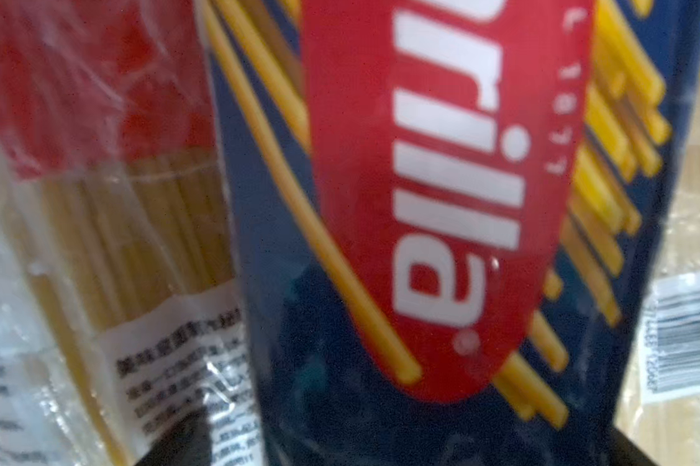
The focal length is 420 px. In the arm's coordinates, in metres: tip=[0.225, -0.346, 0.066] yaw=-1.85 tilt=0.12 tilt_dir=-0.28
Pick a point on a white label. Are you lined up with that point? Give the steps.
White label: at (687, 319)
Where the gripper would land: (388, 434)
Offset right in the picture ≈ 0.078 m
Offset up in the picture ≈ 0.014 m
Picture right, in the arm's axes = (cos(yaw), sin(yaw)) = (cos(-1.85), sin(-1.85)) = (-0.276, -0.961)
Picture up, in the arm's axes = (-sin(yaw), cos(yaw)) = (0.961, -0.276)
Move = offset right × picture right + offset up × picture up = 0.078 × (-0.276, -0.961) + 0.014 × (0.961, -0.276) = (-0.008, -0.079) m
Target = tip + move = (0.225, -0.346) + (-0.008, -0.079) = (0.217, -0.425) m
Length of the move = √((-0.008)² + (-0.079)²) = 0.079 m
Lined up (within 0.02 m)? 0.079 ≥ 0.02, so no
